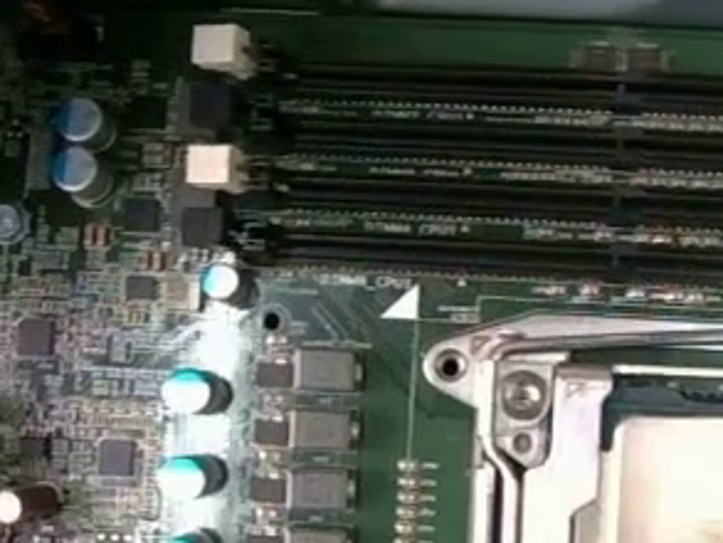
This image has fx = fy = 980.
depth offset point [267, 25] relative to point [620, 524]	2.6 cm
point-to-point distance point [267, 25]–point [620, 524]	10.9 cm
depth to point [11, 166]	18.6 cm
estimated depth of point [60, 275]	18.2 cm
